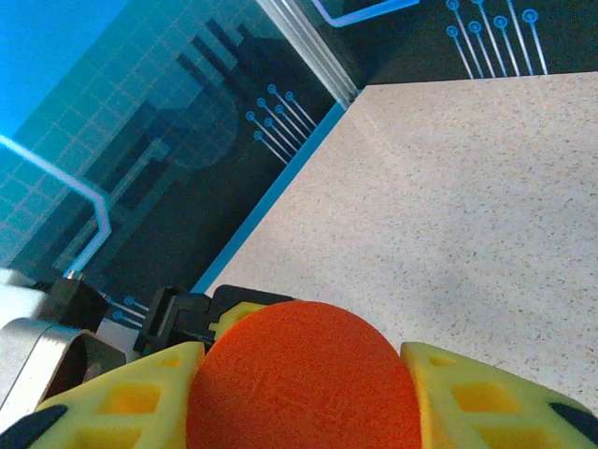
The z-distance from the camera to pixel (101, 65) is 603 millimeters.
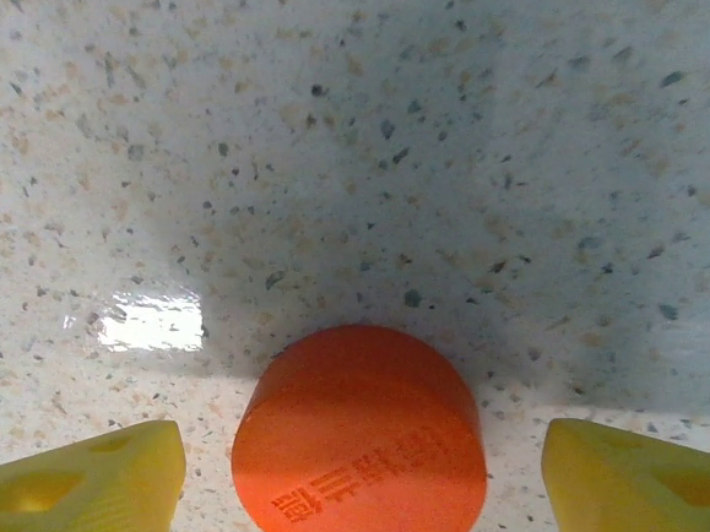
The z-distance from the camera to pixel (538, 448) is 106 millimeters.
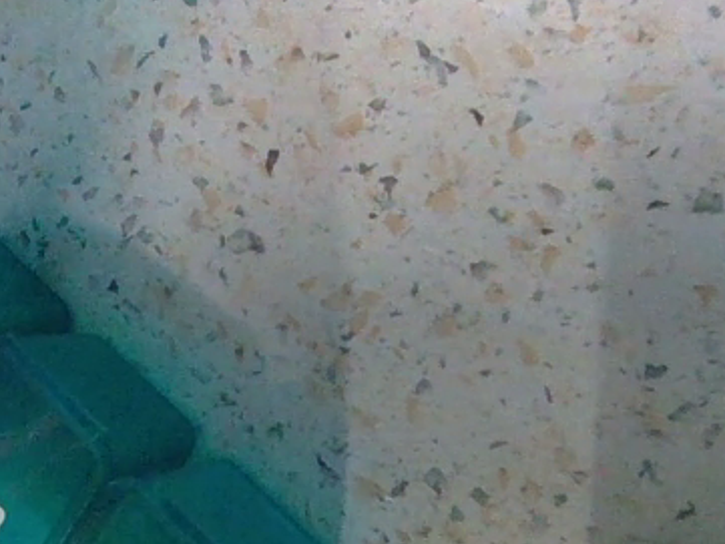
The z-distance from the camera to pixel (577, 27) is 95 millimeters.
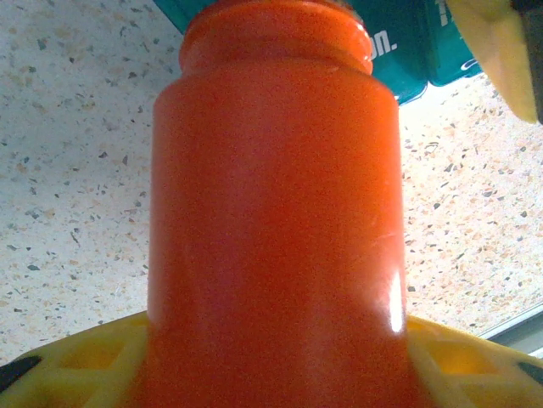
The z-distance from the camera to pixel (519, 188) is 144 millimeters.
